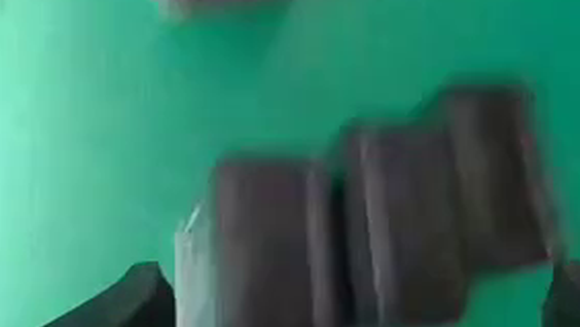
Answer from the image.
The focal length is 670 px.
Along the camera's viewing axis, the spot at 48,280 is 227 millimeters out.
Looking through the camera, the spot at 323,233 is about 170 millimeters away.
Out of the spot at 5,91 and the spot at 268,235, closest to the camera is the spot at 268,235.
